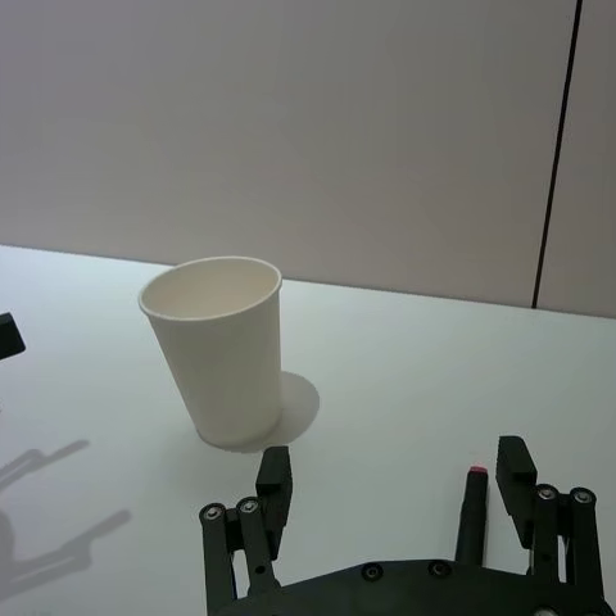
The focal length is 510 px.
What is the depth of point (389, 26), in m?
0.413
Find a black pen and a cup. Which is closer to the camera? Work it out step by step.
Black pen: pixel (475, 506), depth ≈ 29.4 cm
Cup: pixel (218, 294), depth ≈ 36.1 cm
Compare the depths: 29.4 < 36.1
Closer: black pen
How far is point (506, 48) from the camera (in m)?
0.396
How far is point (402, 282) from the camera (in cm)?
53.3
